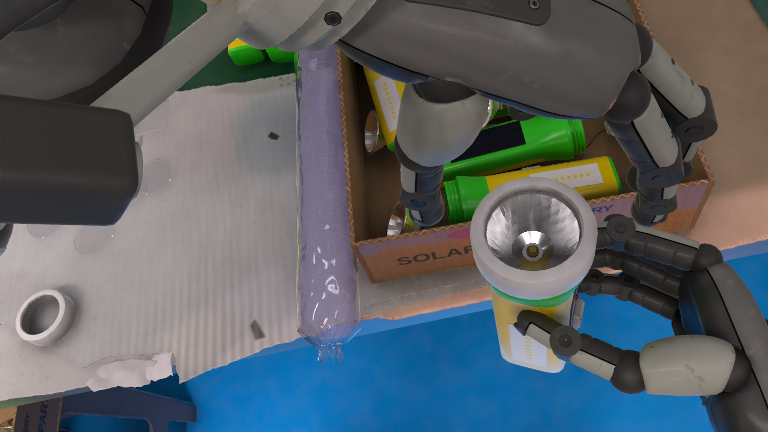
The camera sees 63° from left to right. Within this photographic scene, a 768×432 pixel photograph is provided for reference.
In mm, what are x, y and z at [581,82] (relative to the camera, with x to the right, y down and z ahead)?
(51, -34, 162)

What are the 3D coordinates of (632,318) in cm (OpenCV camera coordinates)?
(49.0, 20.2, 123.8)

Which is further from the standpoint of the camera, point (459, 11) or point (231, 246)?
point (231, 246)

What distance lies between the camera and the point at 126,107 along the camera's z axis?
0.12m

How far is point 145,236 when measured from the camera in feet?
2.04

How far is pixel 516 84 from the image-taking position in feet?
0.53

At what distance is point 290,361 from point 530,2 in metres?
1.26

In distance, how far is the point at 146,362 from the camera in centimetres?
55.4

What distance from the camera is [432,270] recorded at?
53.4 centimetres

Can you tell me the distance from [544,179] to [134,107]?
187 millimetres

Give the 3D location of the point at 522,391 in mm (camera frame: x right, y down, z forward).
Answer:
(268, 339, 1214)

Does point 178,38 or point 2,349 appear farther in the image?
point 2,349

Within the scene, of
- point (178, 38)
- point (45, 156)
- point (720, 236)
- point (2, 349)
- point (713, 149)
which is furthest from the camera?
point (2, 349)

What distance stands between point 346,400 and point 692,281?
1075mm

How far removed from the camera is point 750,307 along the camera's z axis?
265mm

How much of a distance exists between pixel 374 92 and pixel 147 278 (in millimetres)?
278

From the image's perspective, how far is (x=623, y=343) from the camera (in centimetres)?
121.9

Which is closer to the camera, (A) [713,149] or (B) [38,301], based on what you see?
(A) [713,149]

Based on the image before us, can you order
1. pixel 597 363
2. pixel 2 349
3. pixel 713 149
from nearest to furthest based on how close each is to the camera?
pixel 597 363 → pixel 713 149 → pixel 2 349

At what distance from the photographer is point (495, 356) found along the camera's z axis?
4.124 feet

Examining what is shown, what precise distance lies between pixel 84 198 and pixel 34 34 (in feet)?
0.29

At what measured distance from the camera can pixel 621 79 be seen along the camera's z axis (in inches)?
6.50

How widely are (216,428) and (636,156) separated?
1.28 meters
